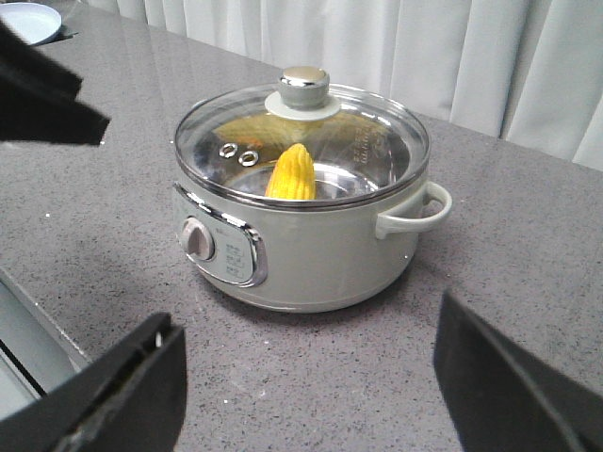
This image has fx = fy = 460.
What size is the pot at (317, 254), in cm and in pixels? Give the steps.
Actual size ≈ 23.7 cm
Edge pixels: (179, 241), (429, 144)
Apparent size = sqrt((429 - 179)^2 + (241 - 144)^2) = 268 px
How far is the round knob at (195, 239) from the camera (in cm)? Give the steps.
Actual size ≈ 3.7 cm
Edge pixels: (186, 221), (206, 259)
Apparent size = sqrt((206 - 186)^2 + (259 - 221)^2) = 43 px
Depth = focal length * actual size / apparent size = 460 * 3.7 / 43 = 39.6 cm
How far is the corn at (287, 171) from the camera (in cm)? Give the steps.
Actual size ≈ 4.3 cm
Edge pixels: (273, 171), (314, 171)
Apparent size = 314 - 273 = 41 px
Depth = focal length * actual size / apparent size = 460 * 4.3 / 41 = 48.2 cm
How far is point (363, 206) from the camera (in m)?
0.356
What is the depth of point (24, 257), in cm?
49.9
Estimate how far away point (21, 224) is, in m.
0.545
